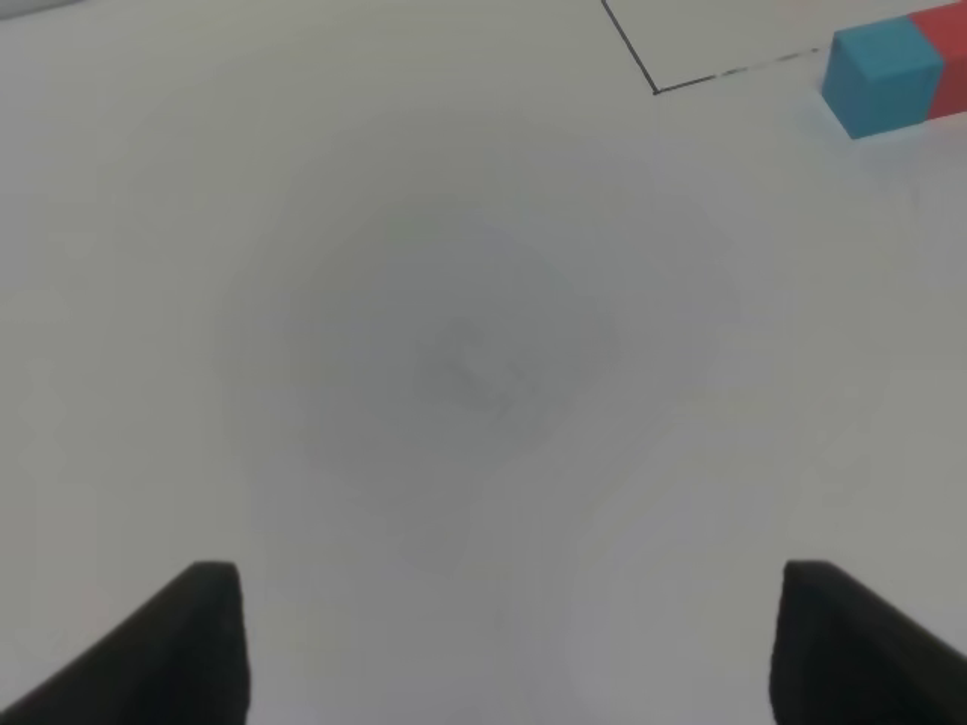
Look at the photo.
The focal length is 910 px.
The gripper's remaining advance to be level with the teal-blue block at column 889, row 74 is 33.7 centimetres.
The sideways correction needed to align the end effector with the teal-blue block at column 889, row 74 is 17.9 centimetres to the right.
